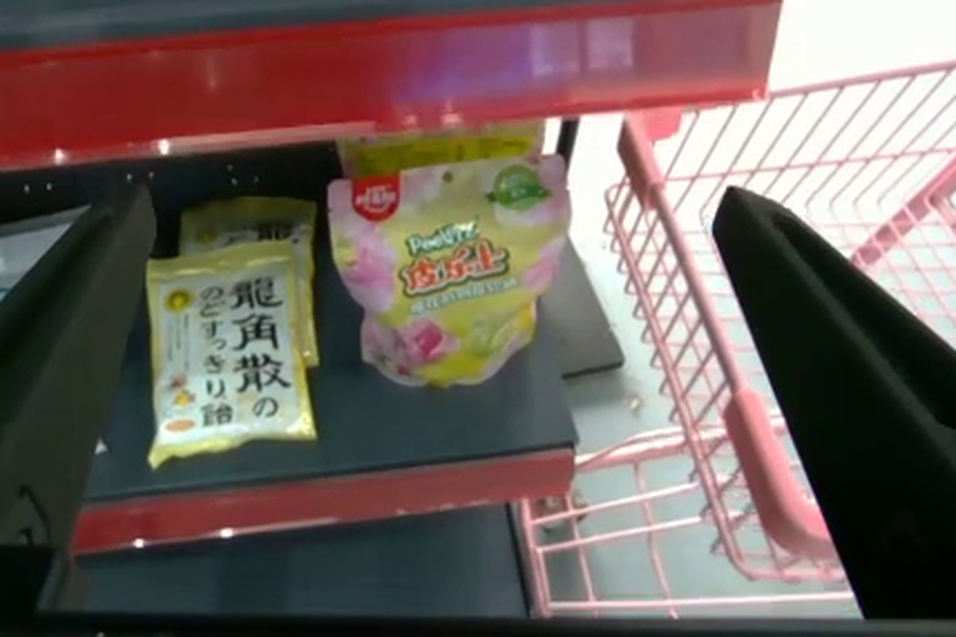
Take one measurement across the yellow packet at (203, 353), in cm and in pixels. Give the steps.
Physical size ≈ 12.2 cm
Edge pixels: (152, 360), (296, 343)
Size in the image = √((296 - 152)² + (360 - 343)²) = 145 px
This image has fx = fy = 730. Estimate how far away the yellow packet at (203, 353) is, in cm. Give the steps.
Distance = focal length × physical size / size in the image = 730 × 12.2 / 145 = 61.4 cm
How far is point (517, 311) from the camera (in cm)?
58.5
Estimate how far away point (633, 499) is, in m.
1.003
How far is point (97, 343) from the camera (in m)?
0.098
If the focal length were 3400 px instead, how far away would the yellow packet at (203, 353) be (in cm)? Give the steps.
Distance = focal length × physical size / size in the image = 3400 × 12.2 / 145 = 286.1 cm
